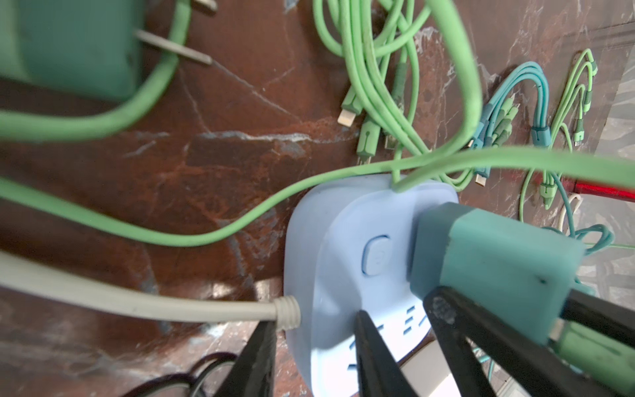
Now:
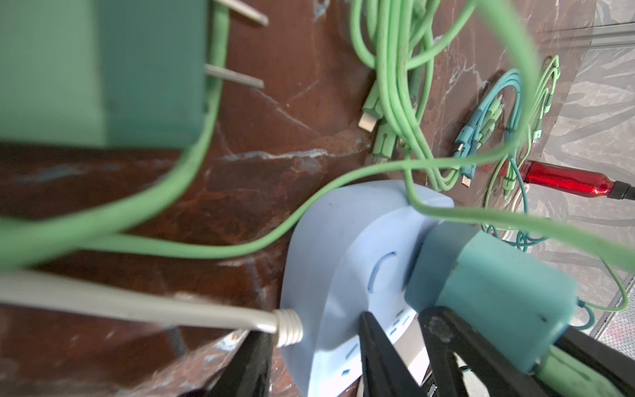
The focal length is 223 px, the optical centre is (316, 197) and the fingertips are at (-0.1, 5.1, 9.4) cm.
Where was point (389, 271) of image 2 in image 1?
[384, 254]
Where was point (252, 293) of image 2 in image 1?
[238, 277]
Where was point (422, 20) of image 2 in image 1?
[391, 9]
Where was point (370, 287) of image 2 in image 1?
[364, 270]
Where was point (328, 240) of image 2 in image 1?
[314, 223]
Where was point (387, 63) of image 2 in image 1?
[353, 49]
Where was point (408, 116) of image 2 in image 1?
[386, 103]
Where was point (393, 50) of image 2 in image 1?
[357, 35]
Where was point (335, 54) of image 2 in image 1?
[311, 44]
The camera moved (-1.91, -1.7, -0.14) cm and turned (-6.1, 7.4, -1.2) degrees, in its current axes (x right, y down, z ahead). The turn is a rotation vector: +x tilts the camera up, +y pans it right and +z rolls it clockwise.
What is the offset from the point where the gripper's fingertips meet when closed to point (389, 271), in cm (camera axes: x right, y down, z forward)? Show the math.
In image 1: (384, 254)
Lens distortion: small
With the camera's turn undone = (384, 254) rotated by (6.1, -7.4, 1.2) degrees = (352, 229)
Shift in y = 229 − 271 = -42 px
Pixels from centre = 229 − 197 = 32 px
Depth = (focal length × move down − pixels from centre × move ahead) / shift = (223 × (-1.7) − 32 × (-0.14)) / (-42) = (-379.1 − (-4.48)) / (-42) = -374.62 / (-42) = 8.9 cm
Right of the camera ≈ 2.9 cm
Down from the camera ≈ 2.8 cm
Offset = (right, down, depth) − fingertips = (2.9, 2.8, 8.9) − (-0.1, 5.1, 9.4) = (3.0, -2.3, -0.5) cm
Between the fingers? no
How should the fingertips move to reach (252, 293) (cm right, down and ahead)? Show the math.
In image 1: (238, 277)
Lens distortion: small
With the camera's turn undone = (238, 277) rotated by (6.1, -7.4, 1.2) degrees = (206, 253)
Shift in x = 206 − 252 = -46 px
Pixels from centre = 206 − 316 = -110 px
Depth = (focal length × move right − pixels from centre × move ahead) / shift = (223 × (-1.91) − (-110) × (-0.14)) / (-46) = (-425.93 − 15.4) / (-46) = -441.33 / (-46) = 9.6 cm
Right of the camera ≈ -2.7 cm
Down from the camera ≈ 3.9 cm
Offset = (right, down, depth) − fingertips = (-2.7, 3.9, 9.6) − (-0.1, 5.1, 9.4) = (-2.6, -1.2, 0.2) cm
Between the fingers? maybe
